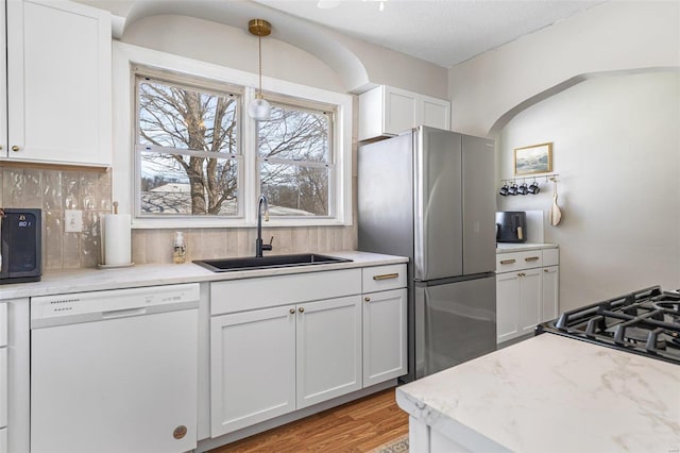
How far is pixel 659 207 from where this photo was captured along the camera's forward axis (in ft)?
10.3

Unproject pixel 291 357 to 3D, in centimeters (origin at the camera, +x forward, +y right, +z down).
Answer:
(211, -27, 75)

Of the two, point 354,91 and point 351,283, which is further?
point 354,91

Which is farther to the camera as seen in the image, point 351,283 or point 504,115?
point 504,115

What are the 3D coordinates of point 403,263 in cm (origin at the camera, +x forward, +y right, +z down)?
(260, 44, 26)

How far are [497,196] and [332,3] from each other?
117 inches

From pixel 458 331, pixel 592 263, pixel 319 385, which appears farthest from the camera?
pixel 592 263

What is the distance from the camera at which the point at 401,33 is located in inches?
111

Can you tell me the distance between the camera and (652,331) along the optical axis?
835 mm

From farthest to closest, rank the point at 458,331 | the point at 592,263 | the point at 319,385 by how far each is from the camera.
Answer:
the point at 592,263, the point at 458,331, the point at 319,385

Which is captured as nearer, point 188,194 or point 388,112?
point 188,194

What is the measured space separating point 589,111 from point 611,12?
1295mm

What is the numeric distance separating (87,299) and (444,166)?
7.30 feet

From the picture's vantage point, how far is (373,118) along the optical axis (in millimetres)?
3023

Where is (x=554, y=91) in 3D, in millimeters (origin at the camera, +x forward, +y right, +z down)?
(2910, 1677, -1053)

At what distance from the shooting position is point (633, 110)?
3.28 m

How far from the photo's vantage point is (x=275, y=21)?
8.32 ft

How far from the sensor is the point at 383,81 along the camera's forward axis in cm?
301

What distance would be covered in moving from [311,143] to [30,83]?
178 cm

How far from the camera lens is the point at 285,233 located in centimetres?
279

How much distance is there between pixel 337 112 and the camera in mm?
3098

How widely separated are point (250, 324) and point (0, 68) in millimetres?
1616

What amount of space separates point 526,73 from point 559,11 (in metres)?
0.48
